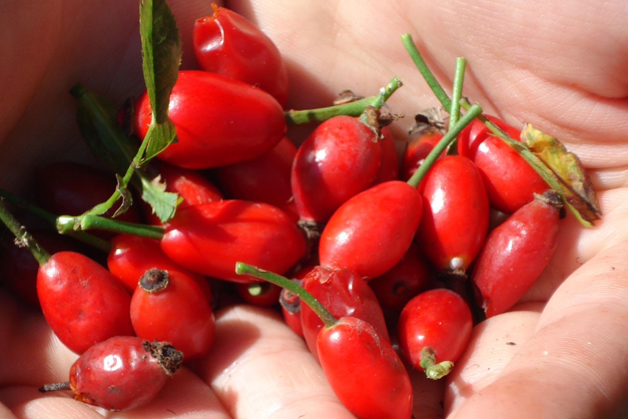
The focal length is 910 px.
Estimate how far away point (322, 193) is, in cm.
13.4
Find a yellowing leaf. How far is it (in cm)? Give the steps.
Position in the image: (565, 174)
Edges: (528, 123), (598, 220)
Span in pixels = sqrt((598 - 528)**2 + (220 - 123)**2) = 120 px
Physical span ~ 1.8 cm
Depth = focal length * physical span / span in pixels = 910 * 1.8 / 120 = 13.7 cm
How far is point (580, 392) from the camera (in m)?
0.100
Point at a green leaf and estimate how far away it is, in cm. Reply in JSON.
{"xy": [159, 51], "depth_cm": 11.4}
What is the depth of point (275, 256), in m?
0.130
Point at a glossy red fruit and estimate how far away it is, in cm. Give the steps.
Position in the image: (216, 120)
Edges: (136, 119), (284, 122)
Span in pixels = sqrt((284 - 136)**2 + (122 - 119)**2) = 148 px
Physical span ~ 2.2 cm
Depth = focal length * physical span / span in pixels = 910 * 2.2 / 148 = 13.5 cm
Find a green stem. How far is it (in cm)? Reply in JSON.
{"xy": [23, 205], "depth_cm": 13.5}
